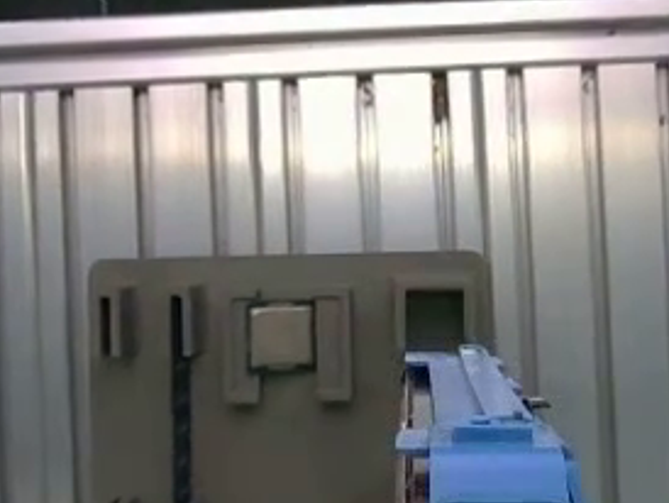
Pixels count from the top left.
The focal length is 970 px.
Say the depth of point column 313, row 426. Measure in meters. About 0.507 m.
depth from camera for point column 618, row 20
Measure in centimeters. About 50.6 cm.
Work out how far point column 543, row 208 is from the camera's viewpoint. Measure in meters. About 0.508 m.
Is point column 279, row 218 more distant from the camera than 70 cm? Nope.
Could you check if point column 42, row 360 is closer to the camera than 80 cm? Yep.
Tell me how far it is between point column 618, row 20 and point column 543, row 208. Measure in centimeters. About 10.9 cm.
